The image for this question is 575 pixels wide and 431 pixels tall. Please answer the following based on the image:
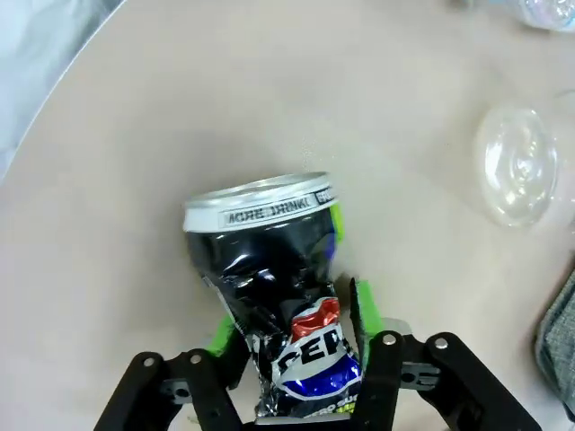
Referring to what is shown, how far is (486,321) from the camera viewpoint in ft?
0.57

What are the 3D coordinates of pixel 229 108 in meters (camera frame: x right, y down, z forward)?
(-0.025, -0.049, 0.134)

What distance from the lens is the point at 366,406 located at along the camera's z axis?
7.5cm

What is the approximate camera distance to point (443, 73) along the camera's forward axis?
141mm

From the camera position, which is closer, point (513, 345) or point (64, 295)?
point (64, 295)

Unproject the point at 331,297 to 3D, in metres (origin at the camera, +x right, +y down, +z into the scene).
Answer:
(0.017, 0.029, 0.121)

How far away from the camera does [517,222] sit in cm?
16.3

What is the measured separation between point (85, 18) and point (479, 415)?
0.730 feet

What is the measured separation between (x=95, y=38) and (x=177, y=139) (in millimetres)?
70

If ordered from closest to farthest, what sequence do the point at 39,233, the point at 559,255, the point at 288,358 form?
the point at 288,358 → the point at 39,233 → the point at 559,255

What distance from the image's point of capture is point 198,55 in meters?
0.13

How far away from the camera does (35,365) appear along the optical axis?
144 mm

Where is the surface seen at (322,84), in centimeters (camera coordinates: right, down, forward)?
(1.5, -6.1, 13.6)

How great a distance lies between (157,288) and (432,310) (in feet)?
0.48

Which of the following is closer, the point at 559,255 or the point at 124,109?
the point at 124,109

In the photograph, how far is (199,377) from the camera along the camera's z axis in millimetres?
93

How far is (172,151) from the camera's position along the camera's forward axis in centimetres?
13.5

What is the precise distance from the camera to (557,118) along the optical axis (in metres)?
0.15

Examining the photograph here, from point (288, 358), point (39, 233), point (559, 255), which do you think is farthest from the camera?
point (559, 255)

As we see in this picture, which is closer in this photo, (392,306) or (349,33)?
(349,33)

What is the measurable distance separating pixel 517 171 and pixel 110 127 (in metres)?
0.22

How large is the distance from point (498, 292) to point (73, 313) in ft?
0.81

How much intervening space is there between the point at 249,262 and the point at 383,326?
0.05 m
